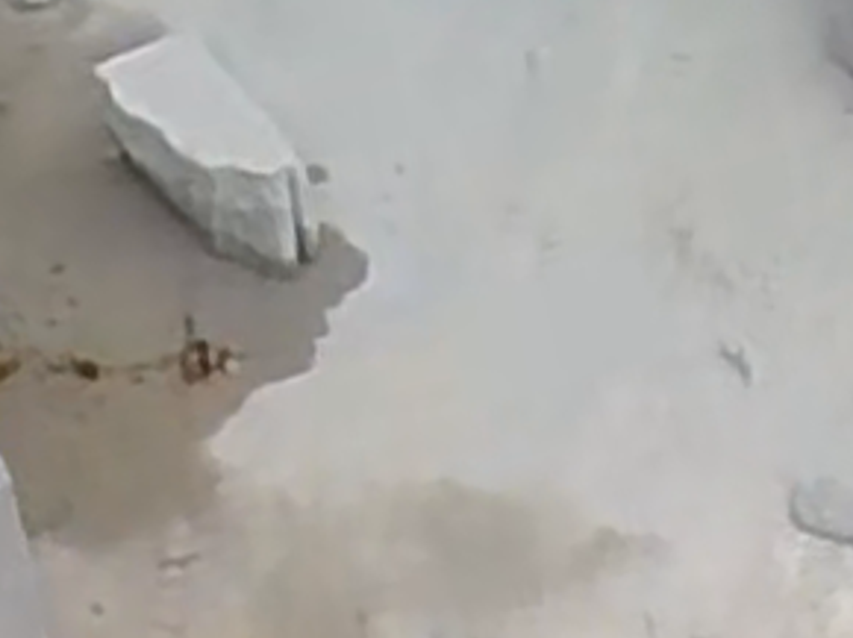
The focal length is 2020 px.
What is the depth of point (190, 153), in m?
1.18
